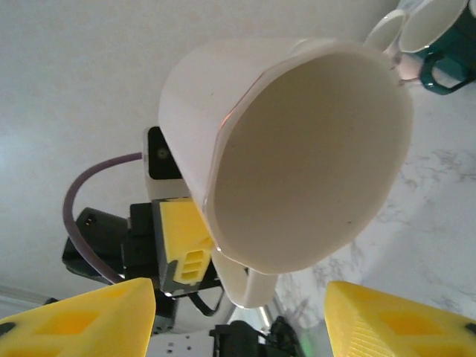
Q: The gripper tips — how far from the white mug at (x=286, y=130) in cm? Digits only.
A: 8.1
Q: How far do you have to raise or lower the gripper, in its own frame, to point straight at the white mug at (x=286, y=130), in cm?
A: up by 3.5
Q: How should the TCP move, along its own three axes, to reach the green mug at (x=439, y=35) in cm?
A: right by 21.4, up by 8.4 and forward by 28.3
